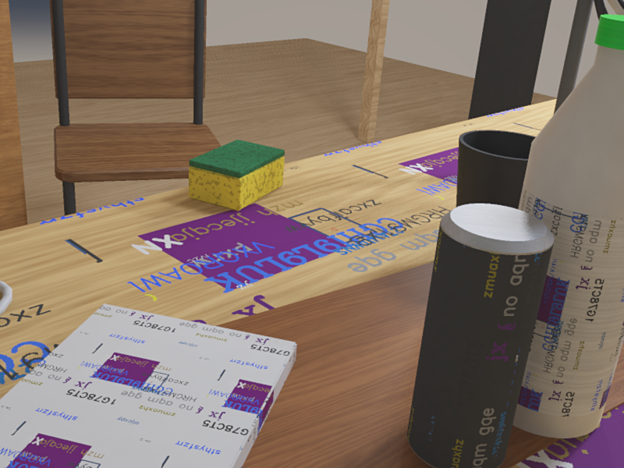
Prompt: Who is nearer to the camera, pixel (283, 381) or the sponge @ (235, 174)?
Response: Pixel (283, 381).

Prompt: What's the camera depth reading for pixel (569, 214)? A rough figure will do.
Response: About 370 millimeters.

Prompt: In three-dimensional space, how far apart are the can @ (477, 334) and the sponge @ (235, 174)? A rough figure will do.
Response: About 378 millimeters.

Prompt: Is it more than 150 millimeters from the camera to the can @ (477, 334)?
Response: Yes.

Prompt: Identify whichever of pixel (530, 129) and pixel (515, 207) lies farther from the camera.
Response: Pixel (530, 129).

Prompt: How much distance separates the camera from pixel (608, 310)? A rough figure will do.
Response: About 387 millimeters.

Prompt: What's the camera's distance to pixel (139, 342)? A rough figure will do.
Response: About 451 millimeters.

